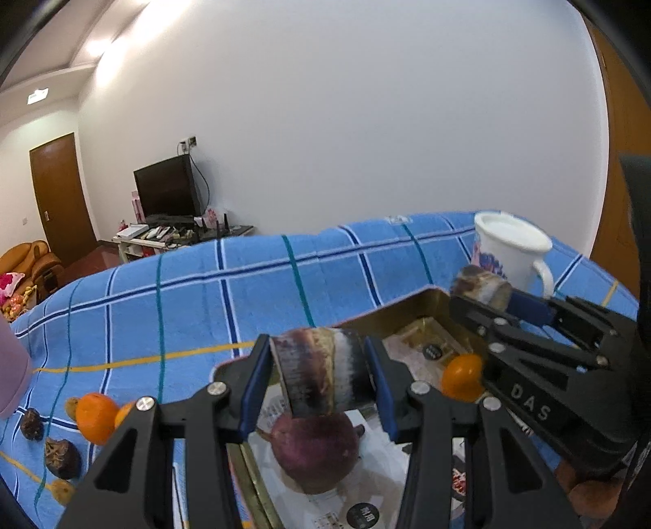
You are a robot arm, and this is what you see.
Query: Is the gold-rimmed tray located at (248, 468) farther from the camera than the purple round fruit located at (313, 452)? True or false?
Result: True.
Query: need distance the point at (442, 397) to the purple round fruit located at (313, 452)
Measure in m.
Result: Approx. 0.066 metres.
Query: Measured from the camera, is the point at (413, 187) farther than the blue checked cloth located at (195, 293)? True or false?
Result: True.
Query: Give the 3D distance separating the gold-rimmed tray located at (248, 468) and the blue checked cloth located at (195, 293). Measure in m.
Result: Approx. 0.180 metres.
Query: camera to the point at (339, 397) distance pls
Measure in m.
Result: Approx. 0.082 metres.
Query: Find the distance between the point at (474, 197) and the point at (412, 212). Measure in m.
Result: Approx. 0.319 metres.
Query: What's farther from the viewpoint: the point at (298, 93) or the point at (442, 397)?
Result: The point at (298, 93).
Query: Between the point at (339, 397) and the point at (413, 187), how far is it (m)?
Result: Approx. 1.158 metres.
